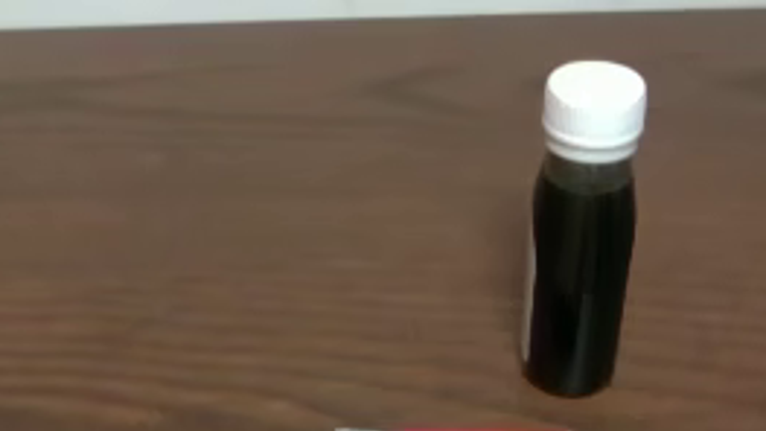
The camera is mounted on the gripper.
1. How wide does the hand have to open to take the bottle at (581, 196)? Tell me briefly.
roughly 1.3 inches
